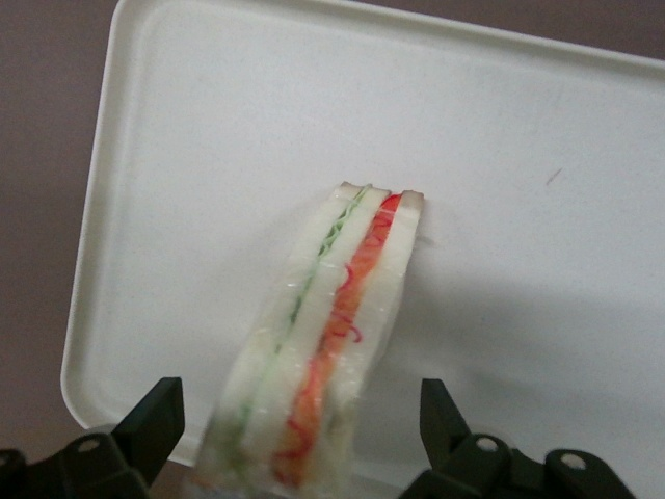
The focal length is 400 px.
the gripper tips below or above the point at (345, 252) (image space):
below
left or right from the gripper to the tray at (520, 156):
right
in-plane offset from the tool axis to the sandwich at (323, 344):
right by 1 cm, then up by 3 cm
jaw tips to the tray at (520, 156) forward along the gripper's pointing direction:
6 cm
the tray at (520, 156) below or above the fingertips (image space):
above
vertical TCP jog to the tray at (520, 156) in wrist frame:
up by 9 cm
